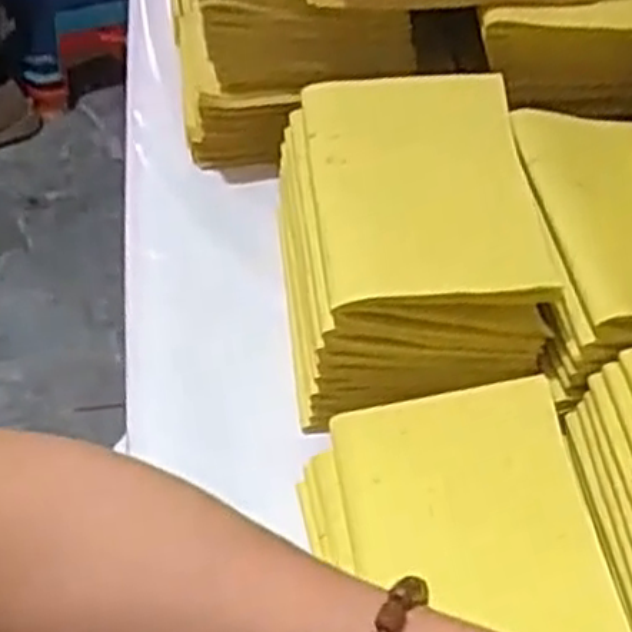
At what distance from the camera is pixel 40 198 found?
6.759 ft

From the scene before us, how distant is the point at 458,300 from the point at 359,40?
0.637 ft

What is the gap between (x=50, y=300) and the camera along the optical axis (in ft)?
6.14

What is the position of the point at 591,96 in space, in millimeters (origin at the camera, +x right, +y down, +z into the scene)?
(166, -132, 608)

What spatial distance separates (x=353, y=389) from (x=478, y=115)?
0.580 feet

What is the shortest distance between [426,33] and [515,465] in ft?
0.86

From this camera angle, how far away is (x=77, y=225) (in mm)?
1895

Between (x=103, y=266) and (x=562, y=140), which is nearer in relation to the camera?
(x=562, y=140)

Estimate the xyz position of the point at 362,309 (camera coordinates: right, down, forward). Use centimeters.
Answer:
(2.2, -0.3, 47.3)

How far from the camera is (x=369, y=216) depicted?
55.1cm

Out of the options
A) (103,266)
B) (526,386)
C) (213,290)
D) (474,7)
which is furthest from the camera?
(103,266)

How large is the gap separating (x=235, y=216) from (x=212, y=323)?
73mm

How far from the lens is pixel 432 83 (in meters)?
0.57

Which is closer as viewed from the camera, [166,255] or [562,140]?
[562,140]

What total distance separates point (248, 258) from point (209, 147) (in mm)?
75

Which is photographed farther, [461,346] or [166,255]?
[166,255]

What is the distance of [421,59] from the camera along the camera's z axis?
0.60 m

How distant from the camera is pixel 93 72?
2144 mm

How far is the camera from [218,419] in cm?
67.3

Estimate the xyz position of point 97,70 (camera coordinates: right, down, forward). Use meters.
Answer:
(-0.447, -0.503, 2.138)

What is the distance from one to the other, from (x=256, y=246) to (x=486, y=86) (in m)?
0.18

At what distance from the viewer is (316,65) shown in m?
0.60

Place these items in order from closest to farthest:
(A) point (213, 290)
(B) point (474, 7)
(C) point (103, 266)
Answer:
(B) point (474, 7), (A) point (213, 290), (C) point (103, 266)
